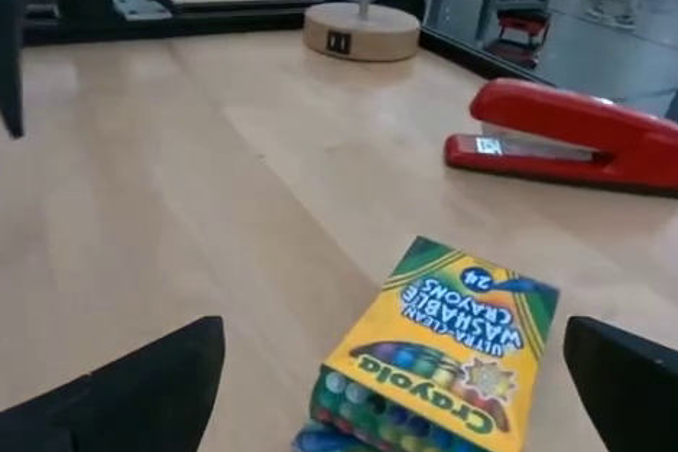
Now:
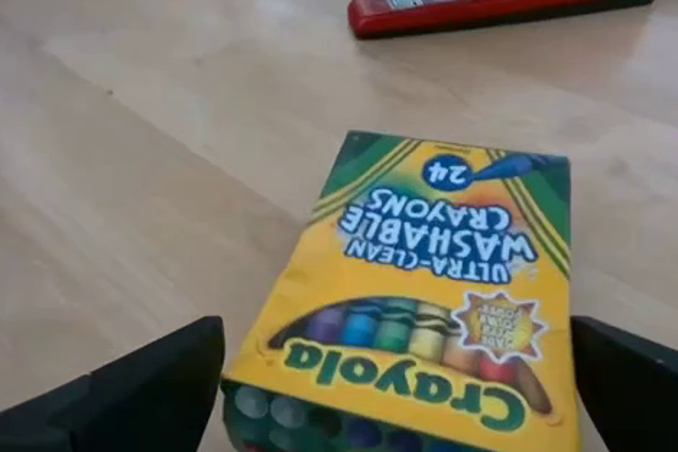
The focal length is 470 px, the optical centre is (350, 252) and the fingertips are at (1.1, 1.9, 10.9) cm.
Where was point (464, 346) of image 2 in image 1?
[465, 385]
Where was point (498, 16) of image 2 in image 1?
[558, 178]
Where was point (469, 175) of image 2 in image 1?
[491, 284]
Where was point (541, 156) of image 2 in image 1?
[541, 284]
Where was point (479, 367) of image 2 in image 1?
[471, 398]
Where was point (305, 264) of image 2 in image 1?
[377, 314]
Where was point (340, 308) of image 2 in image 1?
[394, 344]
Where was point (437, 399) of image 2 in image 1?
[443, 407]
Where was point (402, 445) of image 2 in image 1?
[418, 428]
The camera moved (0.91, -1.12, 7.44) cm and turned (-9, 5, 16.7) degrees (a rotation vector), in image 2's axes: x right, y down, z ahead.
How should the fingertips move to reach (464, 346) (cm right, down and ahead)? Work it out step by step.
In image 1: (465, 385)
Lens distortion: small
Without the rotation = (465, 385) rotated by (9, -5, -16.7) degrees = (442, 277)
Disparity in y = 277 − 346 = -69 px
Pixels from centre = 277 − 252 = 25 px
Depth = (focal length × move down − pixels from centre × move ahead) / disparity = (470 × (-1.12) − 25 × 7.44) / (-69) = (-526.4 − 186) / (-69) = -712.4 / (-69) = 10.3 cm
Right of the camera = (x − centre x) × depth / focal length = (464 − 350) × 10.3 / 470 = 2.5 cm
Down from the camera = (y − centre y) × depth / focal length = (346 − 252) × 10.3 / 470 = 2.1 cm
From the fingertips = (right, down, depth) − fingertips = (2.5, 2.1, 10.3) − (1.1, 1.9, 10.9) = (1.4, 0.2, -0.6) cm
Between the fingers? yes
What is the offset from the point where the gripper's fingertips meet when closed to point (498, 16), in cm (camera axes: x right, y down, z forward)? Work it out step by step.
In image 1: (558, 178)
Lens distortion: small
Without the rotation = (558, 178) rotated by (9, -5, -16.7) degrees = (479, 52)
Disparity in y = 52 − 16 = 36 px
Pixels from centre = 52 − 252 = -200 px
Depth = (focal length × move down − pixels from centre × move ahead) / disparity = (470 × (-1.12) − (-200) × 7.44) / 36 = (-526.4 − (-1488)) / 36 = 961.6 / 36 = 26.7 cm
Right of the camera ≈ 8.5 cm
Down from the camera ≈ -13.5 cm
From the fingertips = (right, down, depth) − fingertips = (8.5, -13.5, 26.7) − (1.1, 1.9, 10.9) = (7.4, -15.4, 15.8) cm
Between the fingers? no
